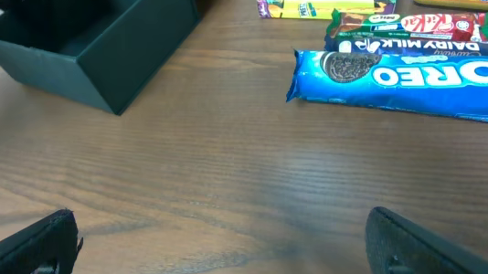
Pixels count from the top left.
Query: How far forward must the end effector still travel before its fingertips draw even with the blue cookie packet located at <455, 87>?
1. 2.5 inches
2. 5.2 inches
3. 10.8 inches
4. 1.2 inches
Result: 2.
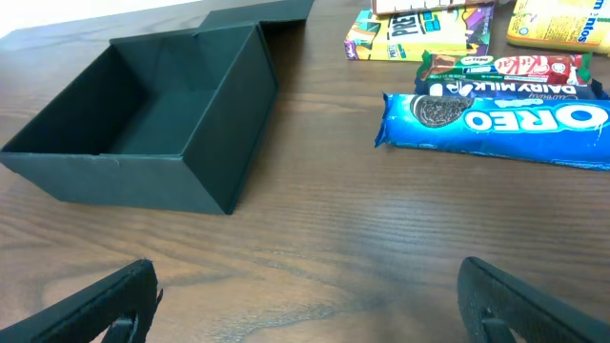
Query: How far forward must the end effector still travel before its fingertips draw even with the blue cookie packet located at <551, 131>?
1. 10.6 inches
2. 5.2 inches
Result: 2.
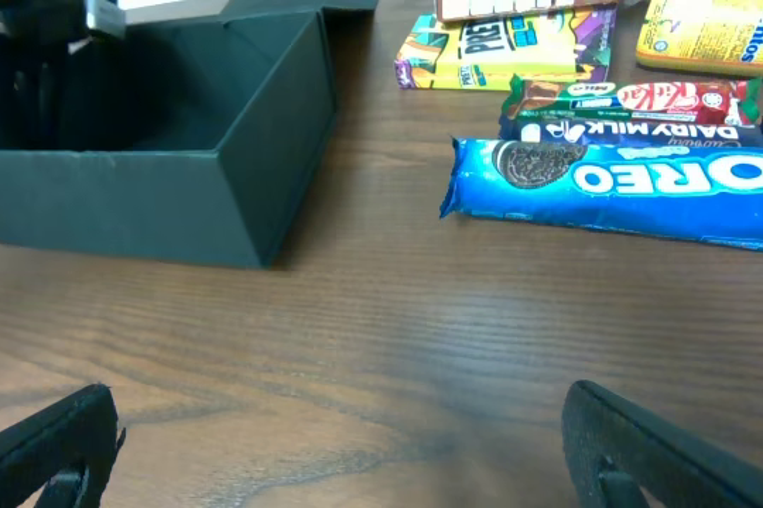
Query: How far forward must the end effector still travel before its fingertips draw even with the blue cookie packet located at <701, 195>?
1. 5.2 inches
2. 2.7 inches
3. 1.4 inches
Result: 1.
